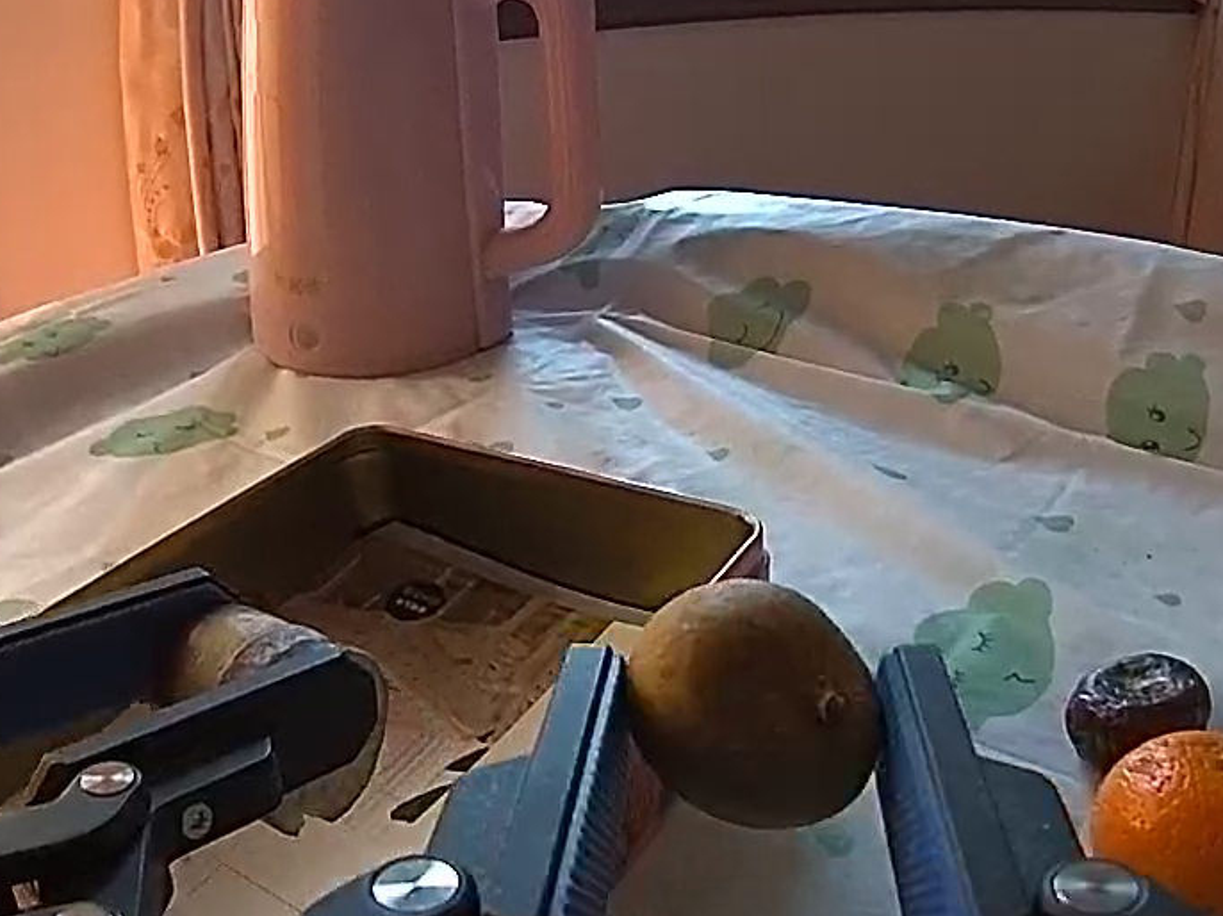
distance camera the dark wrinkled fruit near x=1140, y=695
=> 253 millimetres
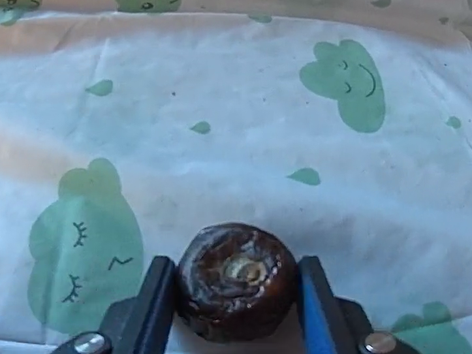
distance camera the dark brown wrinkled fruit near x=237, y=275
=> 108 millimetres
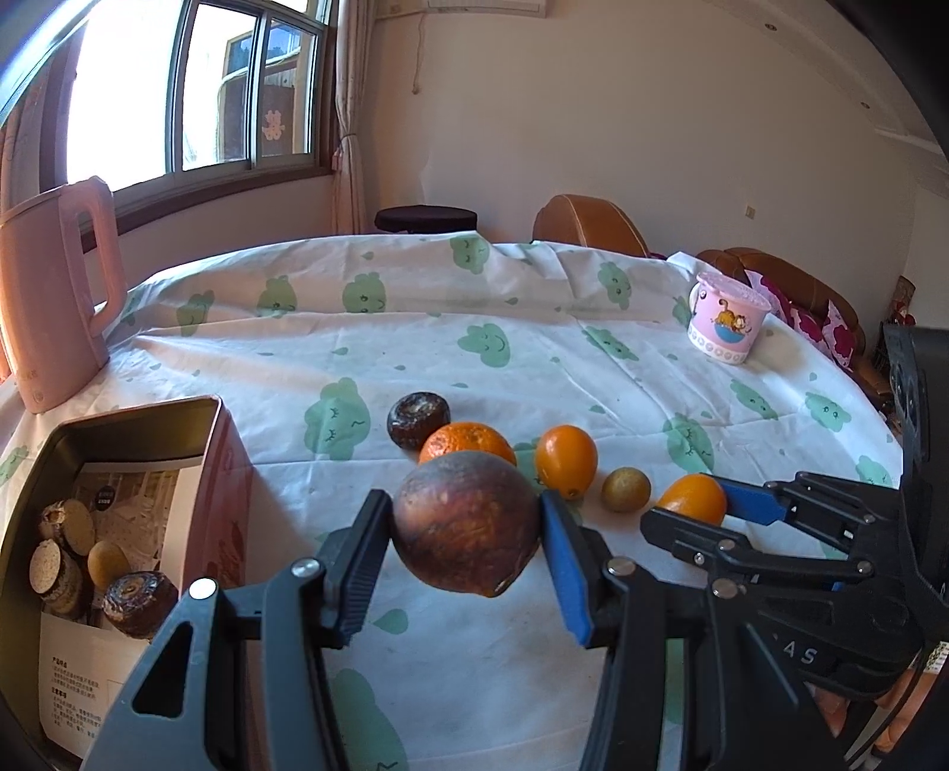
distance camera the pink cup
=> 312 millimetres
